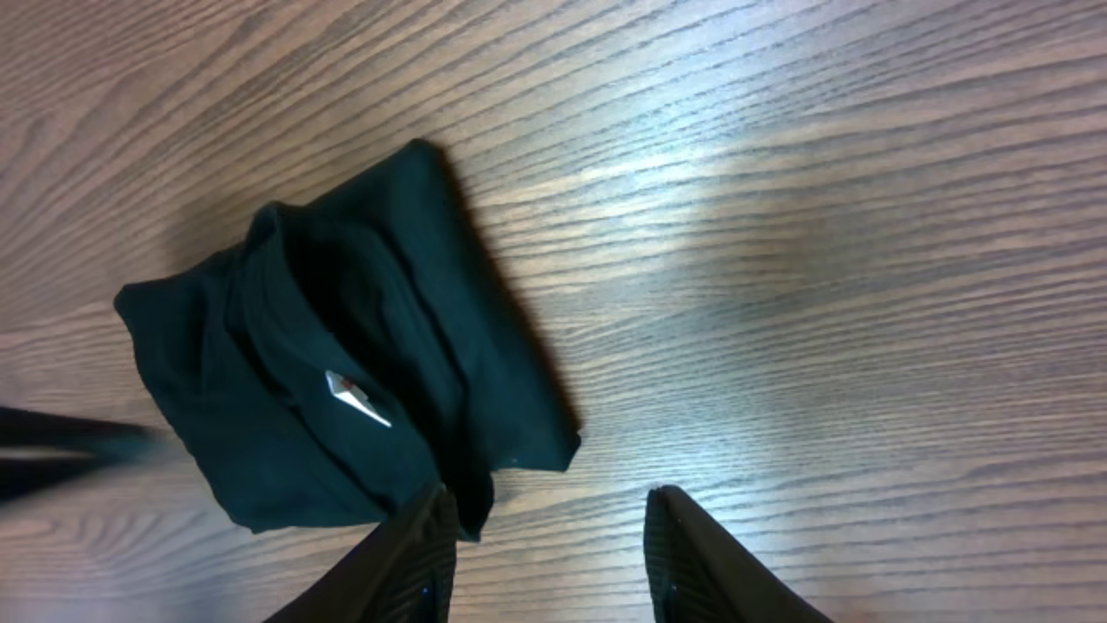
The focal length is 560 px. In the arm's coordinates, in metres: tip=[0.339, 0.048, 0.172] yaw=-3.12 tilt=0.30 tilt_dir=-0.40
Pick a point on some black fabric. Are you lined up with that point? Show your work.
Black fabric: pixel (355, 293)
Going straight down, the gripper lands at: (656, 271)
Error right in the picture ≈ -0.139 m
Error up in the picture ≈ -0.012 m
Picture right, in the arm's axes = (cos(yaw), sin(yaw)) = (cos(-3.12), sin(-3.12)) = (-1.000, -0.022)
Picture up, in the arm's axes = (-sin(yaw), cos(yaw)) = (0.022, -1.000)
Move = error right × picture right + error up × picture up = -0.139 × (-1.000, -0.022) + (-0.012) × (0.022, -1.000) = (0.139, 0.015) m
Goal = tip + move = (0.339, 0.048) + (0.139, 0.015) = (0.478, 0.063) m
Distance to move = √(0.139² + 0.015²) = 0.140 m
Lined up (within 0.02 m)? 0.140 ≥ 0.02, so no
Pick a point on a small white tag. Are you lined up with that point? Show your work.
Small white tag: pixel (348, 391)
Going straight down, the gripper lands at: (656, 271)
Error right in the picture ≈ -0.133 m
Error up in the picture ≈ -0.053 m
Picture right, in the arm's axes = (cos(yaw), sin(yaw)) = (cos(-3.12), sin(-3.12)) = (-1.000, -0.022)
Picture up, in the arm's axes = (-sin(yaw), cos(yaw)) = (0.022, -1.000)
Move = error right × picture right + error up × picture up = -0.133 × (-1.000, -0.022) + (-0.053) × (0.022, -1.000) = (0.132, 0.056) m
Goal = tip + move = (0.339, 0.048) + (0.132, 0.056) = (0.471, 0.104) m
Distance to move = √(0.132² + 0.056²) = 0.143 m
Lined up (within 0.02 m)? 0.143 ≥ 0.02, so no
